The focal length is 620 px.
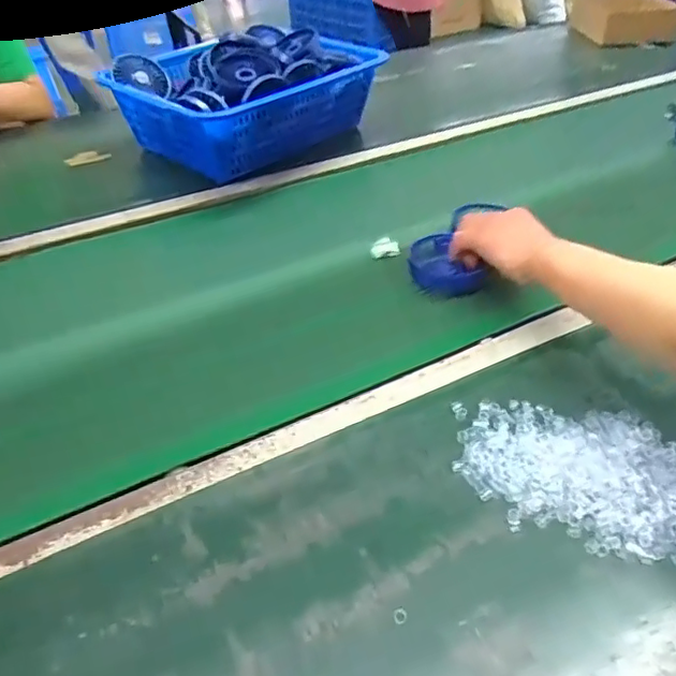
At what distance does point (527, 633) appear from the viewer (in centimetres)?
40.2

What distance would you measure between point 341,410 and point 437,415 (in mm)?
83

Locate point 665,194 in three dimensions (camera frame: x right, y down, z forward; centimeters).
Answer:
(54.3, -23.8, 102.1)

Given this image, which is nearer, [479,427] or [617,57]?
[479,427]

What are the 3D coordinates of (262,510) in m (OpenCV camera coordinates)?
(-0.056, 0.128, 0.458)

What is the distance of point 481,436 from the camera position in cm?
51.1

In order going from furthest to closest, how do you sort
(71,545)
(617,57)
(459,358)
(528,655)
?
(617,57) → (459,358) → (71,545) → (528,655)

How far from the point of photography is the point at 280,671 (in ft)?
1.252

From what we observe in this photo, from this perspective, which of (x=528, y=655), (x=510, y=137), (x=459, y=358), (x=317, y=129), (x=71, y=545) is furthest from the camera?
(x=510, y=137)

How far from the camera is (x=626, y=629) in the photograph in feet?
1.320

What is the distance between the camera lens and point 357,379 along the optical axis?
87.2cm

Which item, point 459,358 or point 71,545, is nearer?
point 71,545

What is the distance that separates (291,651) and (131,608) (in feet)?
0.360

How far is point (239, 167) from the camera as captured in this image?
0.830 meters

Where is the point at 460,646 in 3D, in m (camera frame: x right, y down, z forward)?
(0.079, 0.198, 0.396)

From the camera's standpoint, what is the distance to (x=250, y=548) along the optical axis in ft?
1.429

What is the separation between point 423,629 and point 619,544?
157 mm

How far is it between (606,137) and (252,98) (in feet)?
2.066

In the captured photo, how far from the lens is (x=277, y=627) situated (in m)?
0.399

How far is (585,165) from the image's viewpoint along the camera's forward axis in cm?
109.5

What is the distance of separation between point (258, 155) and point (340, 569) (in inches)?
23.50

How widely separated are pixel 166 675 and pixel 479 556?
0.725 feet

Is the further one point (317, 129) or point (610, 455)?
point (317, 129)
